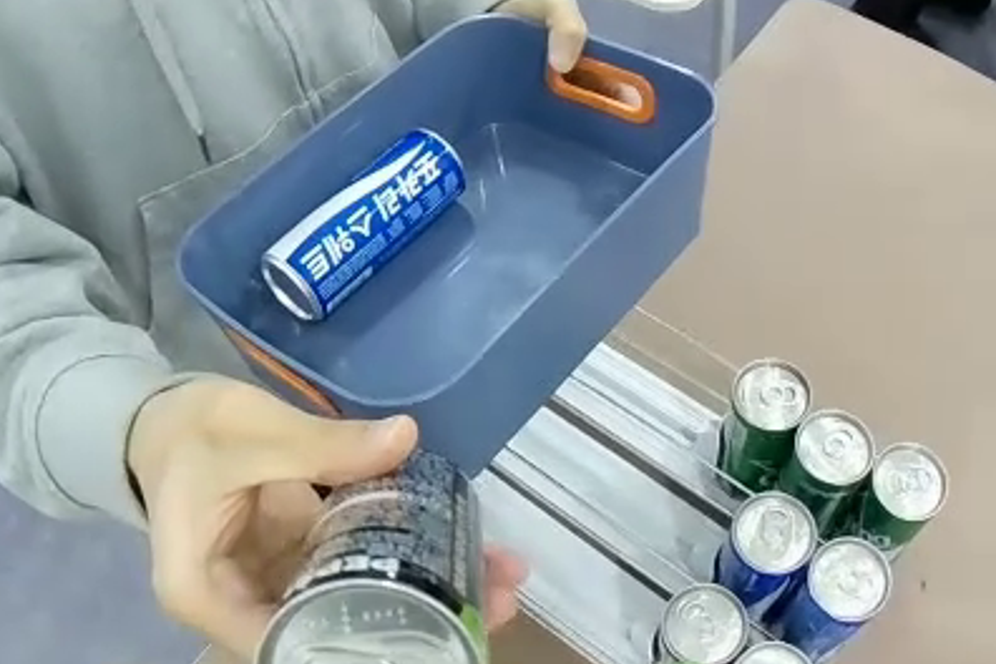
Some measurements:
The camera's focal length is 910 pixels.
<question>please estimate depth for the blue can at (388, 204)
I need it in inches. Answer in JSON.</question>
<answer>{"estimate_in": 20.9}</answer>
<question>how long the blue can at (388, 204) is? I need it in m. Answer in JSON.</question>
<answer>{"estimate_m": 0.142}</answer>
